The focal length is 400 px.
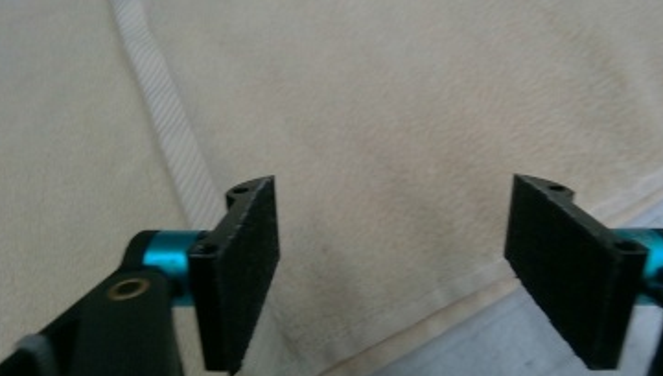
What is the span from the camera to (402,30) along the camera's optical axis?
0.637 ft

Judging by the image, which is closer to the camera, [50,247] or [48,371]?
[48,371]

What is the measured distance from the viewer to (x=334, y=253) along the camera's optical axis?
140 millimetres

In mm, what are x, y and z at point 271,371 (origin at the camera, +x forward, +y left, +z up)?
(123, 18, -56)

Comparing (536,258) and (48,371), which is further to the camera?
(536,258)

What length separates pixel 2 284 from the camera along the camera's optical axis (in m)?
0.148

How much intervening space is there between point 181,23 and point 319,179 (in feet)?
0.409

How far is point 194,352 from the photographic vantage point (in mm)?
121

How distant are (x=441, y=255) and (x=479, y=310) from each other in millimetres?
21

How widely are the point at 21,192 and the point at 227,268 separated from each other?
0.144 metres

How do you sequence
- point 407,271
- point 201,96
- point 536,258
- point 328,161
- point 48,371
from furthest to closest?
point 201,96 > point 328,161 > point 407,271 > point 536,258 > point 48,371

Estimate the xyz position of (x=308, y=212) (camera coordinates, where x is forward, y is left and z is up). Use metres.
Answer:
(0.149, 0.008, -0.009)

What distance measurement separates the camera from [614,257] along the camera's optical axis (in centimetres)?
6.5

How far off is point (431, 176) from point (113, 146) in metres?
0.134

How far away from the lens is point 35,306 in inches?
5.60

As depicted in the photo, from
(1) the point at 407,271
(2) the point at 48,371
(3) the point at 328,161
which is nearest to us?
(2) the point at 48,371

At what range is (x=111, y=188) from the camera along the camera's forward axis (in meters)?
0.164

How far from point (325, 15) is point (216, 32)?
5.6 centimetres

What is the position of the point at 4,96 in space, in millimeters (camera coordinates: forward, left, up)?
(196, 154, 43)

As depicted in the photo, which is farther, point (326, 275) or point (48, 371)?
point (326, 275)

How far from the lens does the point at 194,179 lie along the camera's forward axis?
0.530 feet

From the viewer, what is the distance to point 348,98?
175mm

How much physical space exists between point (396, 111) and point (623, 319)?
0.390 feet
